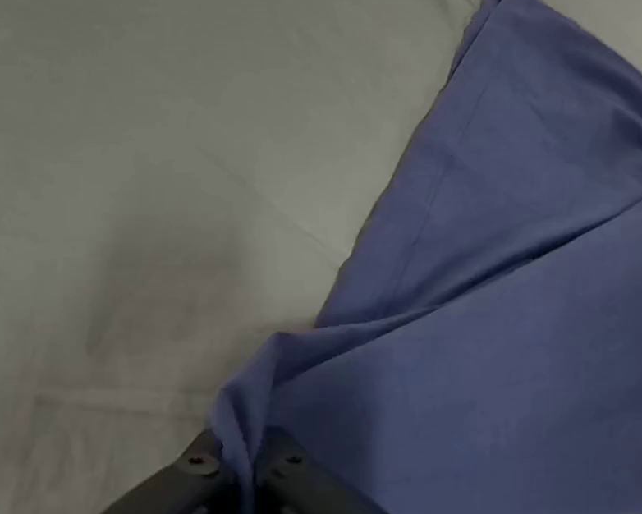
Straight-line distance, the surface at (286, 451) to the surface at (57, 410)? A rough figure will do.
Roughly 0.07 meters.

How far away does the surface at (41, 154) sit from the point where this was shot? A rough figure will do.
Roughly 0.16 meters.

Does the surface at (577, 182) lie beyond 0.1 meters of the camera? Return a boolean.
True

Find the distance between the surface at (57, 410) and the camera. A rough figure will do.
Roughly 0.12 meters.

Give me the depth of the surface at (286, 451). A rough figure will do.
Roughly 0.10 meters.

